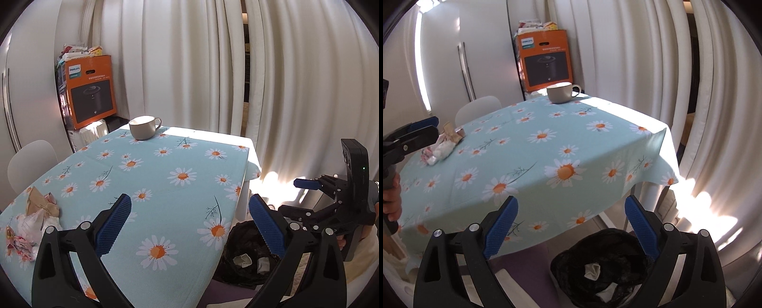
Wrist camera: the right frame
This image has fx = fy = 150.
Question: Which one is less deep in the scene, the surface at (678, 68) or the surface at (681, 219)?
Answer: the surface at (678, 68)

Question: Which one is less deep in the scene, the surface at (597, 149) or the surface at (681, 199)?
Answer: the surface at (597, 149)

Question: Which one is less deep in the scene, the surface at (574, 181) or the surface at (565, 262)?
Answer: the surface at (574, 181)

Question: What's the camera depth reading for the surface at (657, 142), in centimetres? Roughly is fine.
Answer: 31 cm

